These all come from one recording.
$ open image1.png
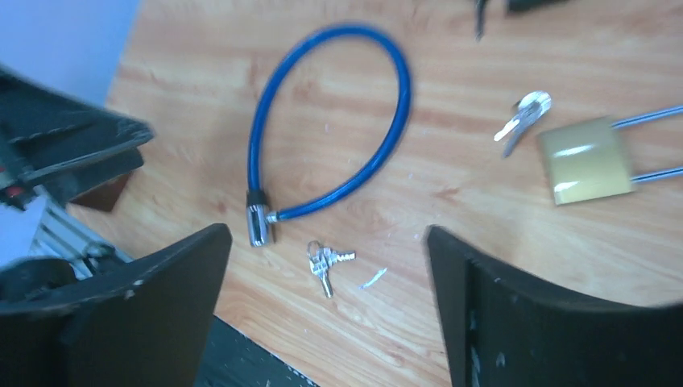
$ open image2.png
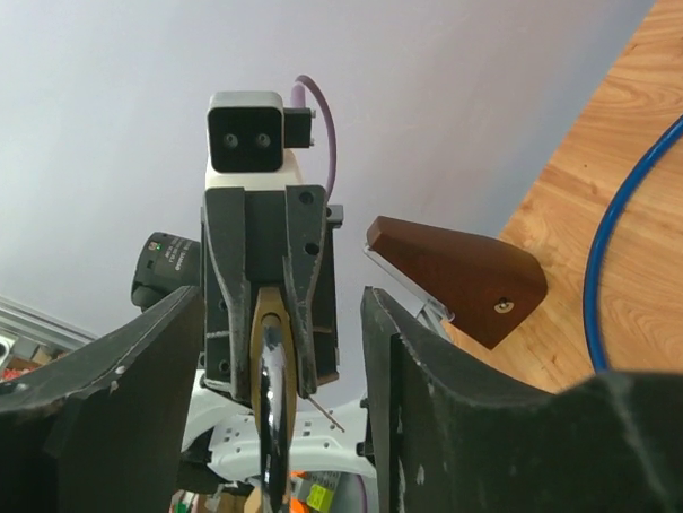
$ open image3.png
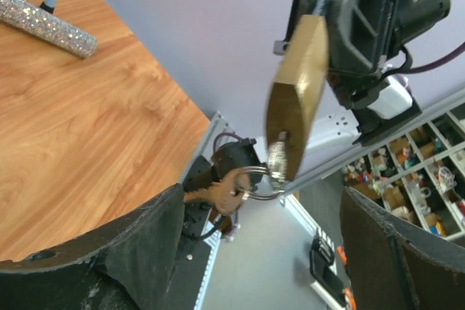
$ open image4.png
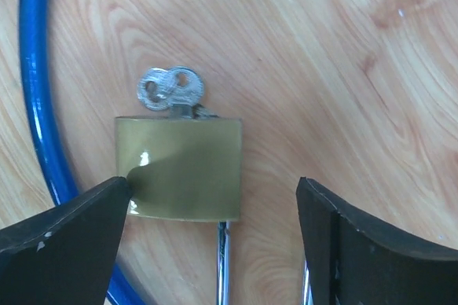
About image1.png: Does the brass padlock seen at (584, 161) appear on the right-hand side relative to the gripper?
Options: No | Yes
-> Yes
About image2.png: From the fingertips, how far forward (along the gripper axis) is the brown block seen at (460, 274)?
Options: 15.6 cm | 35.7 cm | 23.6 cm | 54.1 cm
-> 23.6 cm
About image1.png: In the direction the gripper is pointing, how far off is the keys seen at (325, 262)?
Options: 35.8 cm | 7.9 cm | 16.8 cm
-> 7.9 cm
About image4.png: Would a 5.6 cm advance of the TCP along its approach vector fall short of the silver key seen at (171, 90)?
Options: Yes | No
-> No
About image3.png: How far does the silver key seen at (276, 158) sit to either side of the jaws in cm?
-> right 0.6 cm
